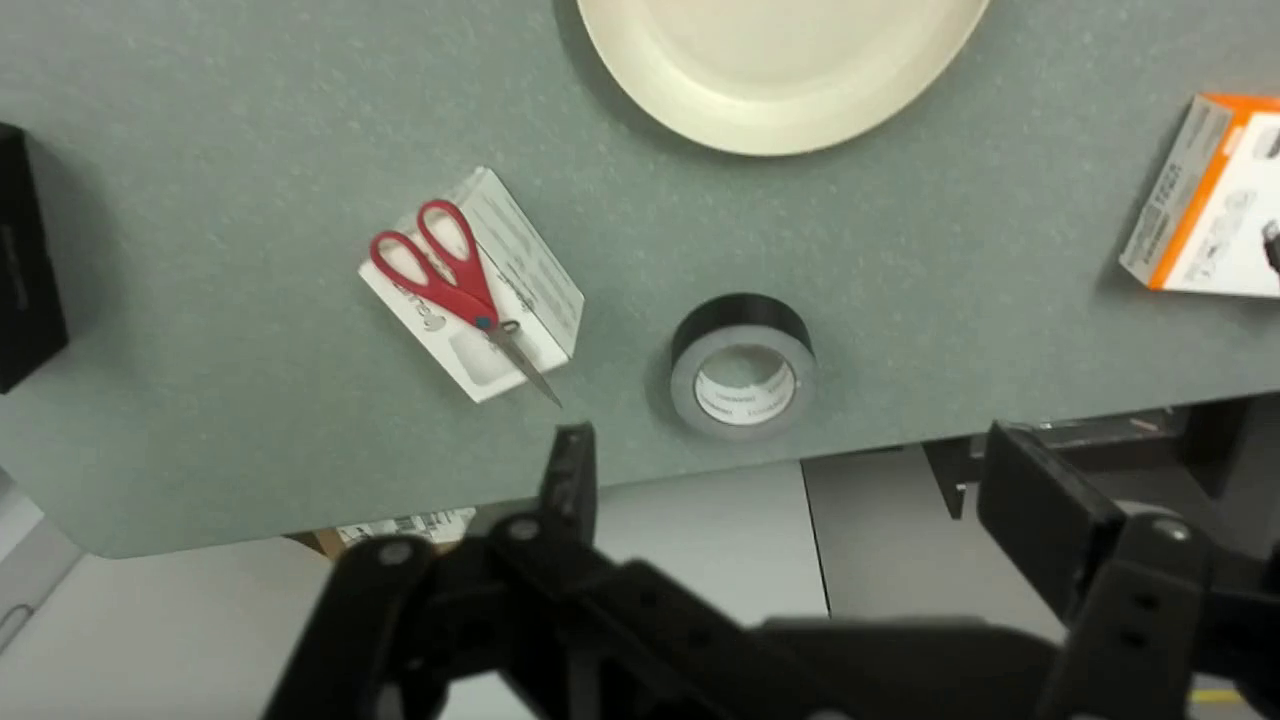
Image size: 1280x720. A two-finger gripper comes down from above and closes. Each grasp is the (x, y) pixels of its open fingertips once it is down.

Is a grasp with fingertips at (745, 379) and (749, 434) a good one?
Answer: Yes

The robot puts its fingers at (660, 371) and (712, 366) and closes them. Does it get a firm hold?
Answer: Yes

